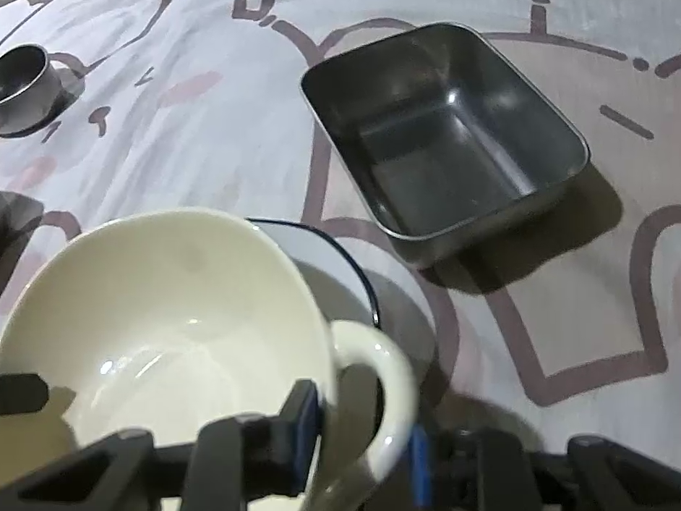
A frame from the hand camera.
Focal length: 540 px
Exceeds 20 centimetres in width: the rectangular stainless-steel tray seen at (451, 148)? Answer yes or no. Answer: No
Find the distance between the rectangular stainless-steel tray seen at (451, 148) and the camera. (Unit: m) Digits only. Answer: 0.290
